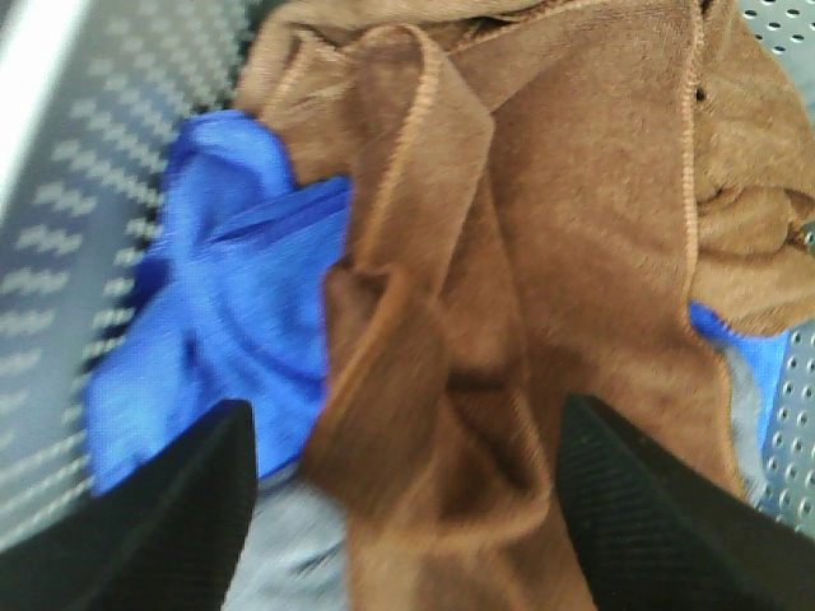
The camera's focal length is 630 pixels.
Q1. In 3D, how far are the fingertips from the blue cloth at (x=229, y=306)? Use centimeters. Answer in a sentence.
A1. The separation between the fingertips and the blue cloth at (x=229, y=306) measures 10cm.

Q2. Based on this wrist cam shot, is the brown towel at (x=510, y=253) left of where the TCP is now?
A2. no

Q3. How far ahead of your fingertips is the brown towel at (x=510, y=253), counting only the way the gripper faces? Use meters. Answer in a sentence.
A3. Ignoring sideways offset, the brown towel at (x=510, y=253) is ahead of the fingertips along the tool axis by 0.11m.

